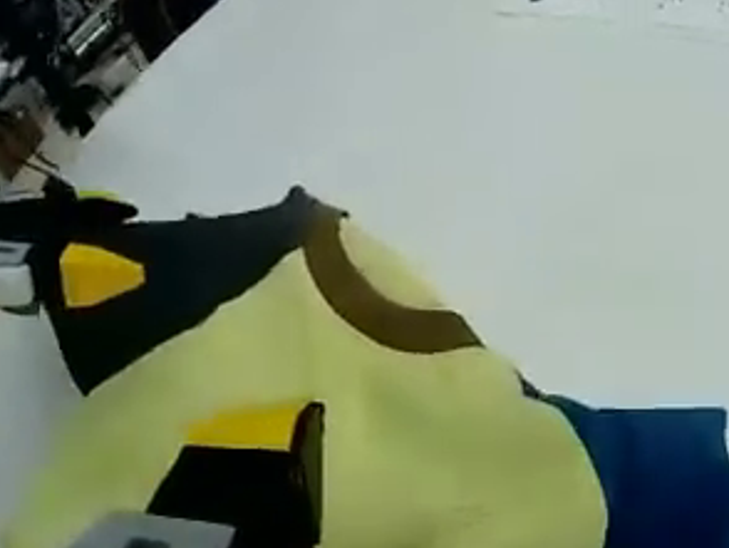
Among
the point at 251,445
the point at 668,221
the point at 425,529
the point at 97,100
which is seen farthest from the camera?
the point at 97,100

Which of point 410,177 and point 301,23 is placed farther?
point 301,23

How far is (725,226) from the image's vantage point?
0.180 metres

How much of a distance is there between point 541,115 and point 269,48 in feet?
0.985

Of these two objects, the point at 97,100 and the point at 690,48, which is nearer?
the point at 690,48

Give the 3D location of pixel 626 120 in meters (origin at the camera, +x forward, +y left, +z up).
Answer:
(0.234, -0.132, 0.078)

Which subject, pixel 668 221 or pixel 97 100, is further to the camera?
pixel 97 100

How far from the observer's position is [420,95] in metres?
0.315

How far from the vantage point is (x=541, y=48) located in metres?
0.293

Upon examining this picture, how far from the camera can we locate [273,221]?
301mm

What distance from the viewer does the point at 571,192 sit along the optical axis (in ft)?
0.744

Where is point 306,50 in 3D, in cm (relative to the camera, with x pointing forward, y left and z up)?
(42.0, 5.8, 18.6)

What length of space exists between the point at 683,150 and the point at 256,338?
229 millimetres

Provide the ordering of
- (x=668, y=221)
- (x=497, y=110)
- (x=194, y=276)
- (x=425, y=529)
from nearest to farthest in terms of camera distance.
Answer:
(x=425, y=529) → (x=668, y=221) → (x=497, y=110) → (x=194, y=276)

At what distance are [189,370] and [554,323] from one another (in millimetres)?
188

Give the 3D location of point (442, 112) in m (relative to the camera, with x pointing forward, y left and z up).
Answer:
(0.297, -0.045, 0.095)

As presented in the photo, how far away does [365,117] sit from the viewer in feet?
1.068

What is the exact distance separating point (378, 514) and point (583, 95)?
23.4 cm

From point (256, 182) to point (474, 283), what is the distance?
17.7cm

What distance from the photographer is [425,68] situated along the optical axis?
331mm

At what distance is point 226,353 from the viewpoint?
0.264m

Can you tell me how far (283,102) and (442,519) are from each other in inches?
12.35

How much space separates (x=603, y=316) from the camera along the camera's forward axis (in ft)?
0.622
